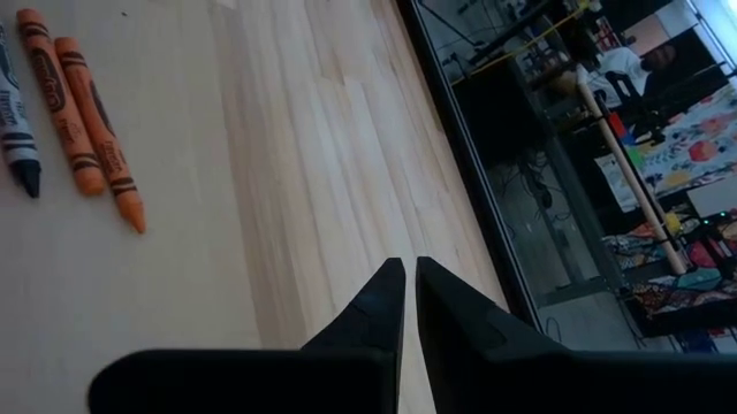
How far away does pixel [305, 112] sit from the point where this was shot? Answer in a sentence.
The camera's distance to pixel [305, 112] comes out to 10.5 inches.
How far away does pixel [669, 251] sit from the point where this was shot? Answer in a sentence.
The camera's distance to pixel [669, 251] comes out to 78.6 inches.
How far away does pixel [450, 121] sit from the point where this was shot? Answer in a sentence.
The camera's distance to pixel [450, 121] comes out to 17.0 inches.
